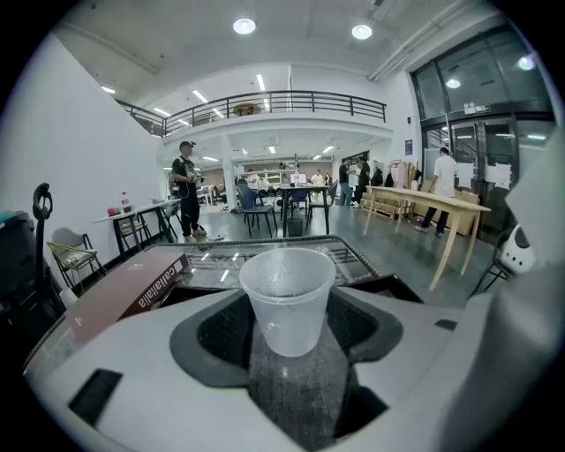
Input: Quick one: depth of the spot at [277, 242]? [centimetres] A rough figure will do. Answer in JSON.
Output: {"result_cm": 35}
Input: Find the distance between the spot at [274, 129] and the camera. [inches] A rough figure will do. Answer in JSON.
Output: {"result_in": 125}
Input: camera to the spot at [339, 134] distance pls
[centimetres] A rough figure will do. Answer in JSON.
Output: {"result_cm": 354}
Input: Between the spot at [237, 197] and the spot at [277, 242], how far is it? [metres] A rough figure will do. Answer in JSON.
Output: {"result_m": 4.03}
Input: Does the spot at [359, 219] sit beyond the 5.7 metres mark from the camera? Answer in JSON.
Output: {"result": false}
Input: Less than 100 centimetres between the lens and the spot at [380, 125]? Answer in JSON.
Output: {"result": false}
